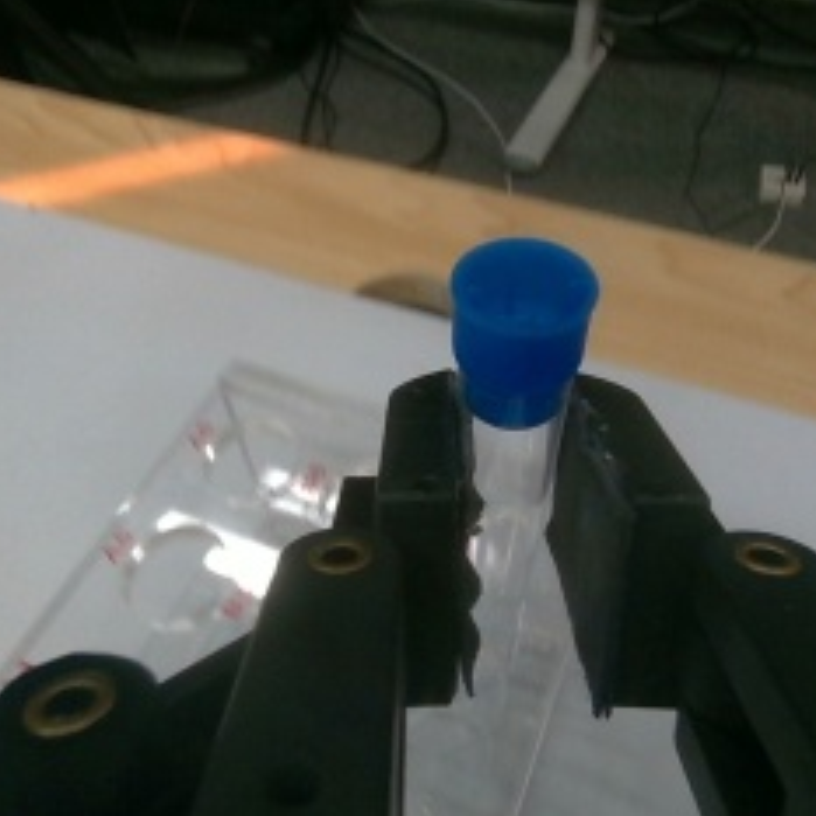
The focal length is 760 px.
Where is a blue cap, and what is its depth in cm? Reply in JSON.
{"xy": [523, 285], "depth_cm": 7.0}
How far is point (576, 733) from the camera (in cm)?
17.5
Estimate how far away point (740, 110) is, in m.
1.464
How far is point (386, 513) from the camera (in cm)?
7.3
